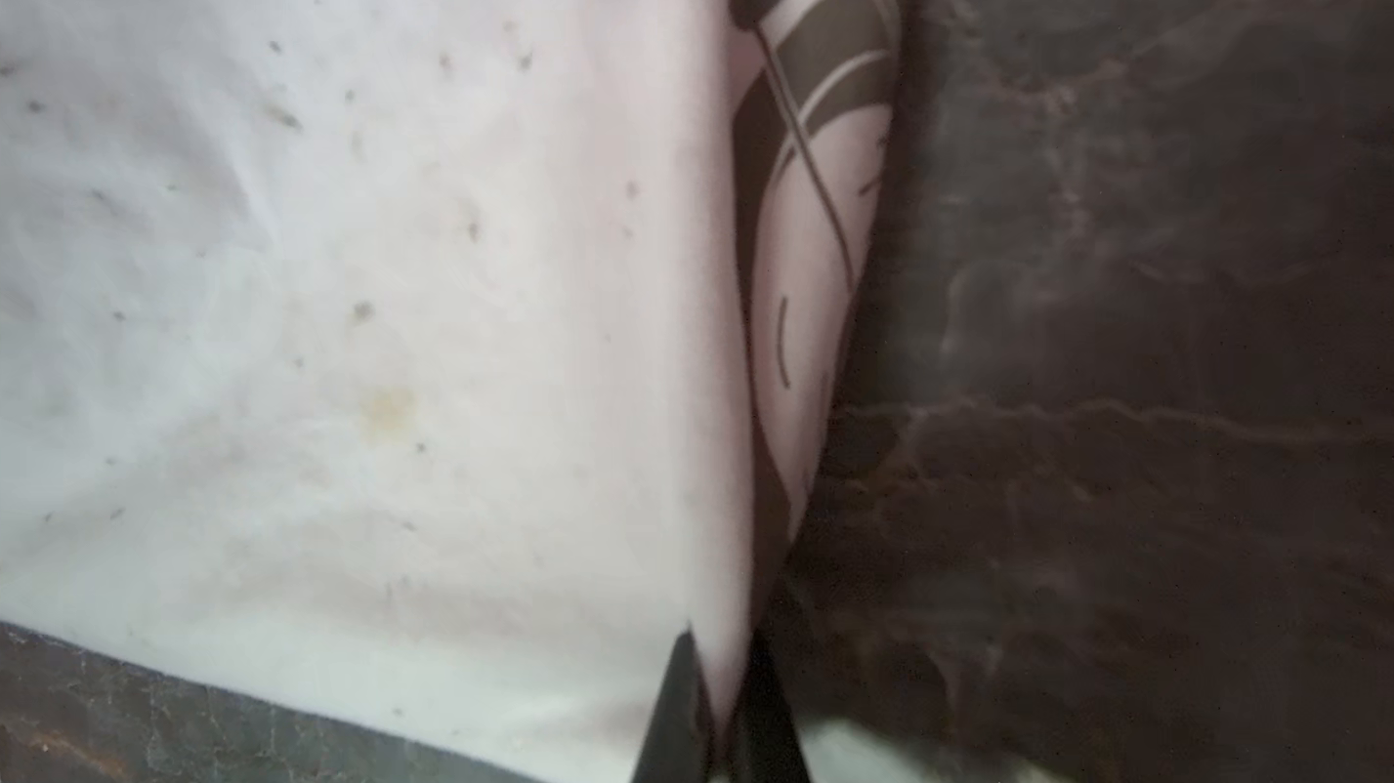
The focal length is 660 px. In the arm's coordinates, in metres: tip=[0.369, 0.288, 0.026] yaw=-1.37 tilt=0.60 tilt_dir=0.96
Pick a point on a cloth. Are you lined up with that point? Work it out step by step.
Cloth: pixel (339, 112)
Going straight down, the gripper lands at: (737, 629)
Error right in the picture ≈ -0.054 m
Error up in the picture ≈ 0.076 m
Picture right, in the arm's axes = (cos(yaw), sin(yaw)) = (cos(-1.37), sin(-1.37)) = (0.199, -0.980)
Picture up, in the arm's axes = (-sin(yaw), cos(yaw)) = (0.980, 0.199)
Move = error right × picture right + error up × picture up = -0.054 × (0.199, -0.980) + 0.076 × (0.980, 0.199) = (0.064, 0.068) m
Goal = tip + move = (0.369, 0.288) + (0.064, 0.068) = (0.433, 0.356) m
Distance to move = √(0.064² + 0.068²) = 0.093 m
Lined up (within 0.02 m)? 0.093 ≥ 0.02, so no
